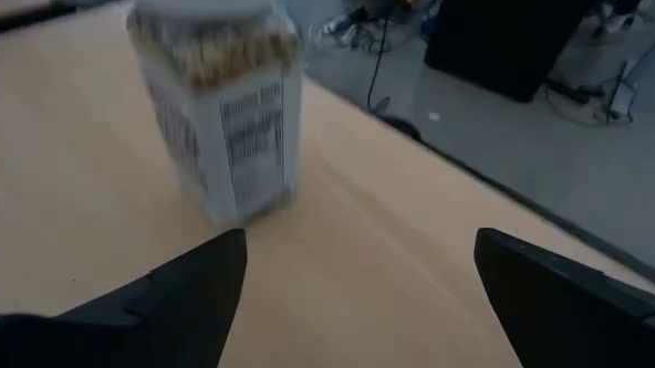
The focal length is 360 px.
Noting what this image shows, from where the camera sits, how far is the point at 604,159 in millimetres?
1613

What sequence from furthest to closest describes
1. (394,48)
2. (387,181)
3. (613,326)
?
1. (394,48)
2. (387,181)
3. (613,326)

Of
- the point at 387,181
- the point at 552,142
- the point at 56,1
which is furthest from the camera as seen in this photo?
the point at 552,142

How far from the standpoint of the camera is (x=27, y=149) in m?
0.18

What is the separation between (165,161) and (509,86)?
6.477ft

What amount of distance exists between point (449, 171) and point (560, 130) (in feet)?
6.13

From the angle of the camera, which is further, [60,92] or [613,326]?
[60,92]

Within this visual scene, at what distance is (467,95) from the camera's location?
184.1 centimetres

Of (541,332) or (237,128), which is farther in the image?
(237,128)

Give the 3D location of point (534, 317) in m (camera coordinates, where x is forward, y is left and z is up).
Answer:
(0.081, -0.047, -0.030)

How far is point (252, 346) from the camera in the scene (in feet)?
0.42

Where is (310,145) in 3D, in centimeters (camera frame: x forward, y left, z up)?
(19.9, 1.0, 2.1)

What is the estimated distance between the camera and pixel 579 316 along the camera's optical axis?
0.07 meters

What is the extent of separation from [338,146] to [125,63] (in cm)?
15.8

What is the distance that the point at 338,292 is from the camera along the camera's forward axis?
0.14 meters

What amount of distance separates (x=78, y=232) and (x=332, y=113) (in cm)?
14.4

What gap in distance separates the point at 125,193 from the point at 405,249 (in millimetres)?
132

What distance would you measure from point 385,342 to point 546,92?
2.21 meters

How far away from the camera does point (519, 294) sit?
8.5cm

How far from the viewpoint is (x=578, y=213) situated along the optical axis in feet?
4.55

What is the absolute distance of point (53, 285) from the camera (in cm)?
13.7

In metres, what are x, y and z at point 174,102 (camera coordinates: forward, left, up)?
(0.110, 0.047, 0.025)

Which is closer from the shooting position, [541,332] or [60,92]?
[541,332]
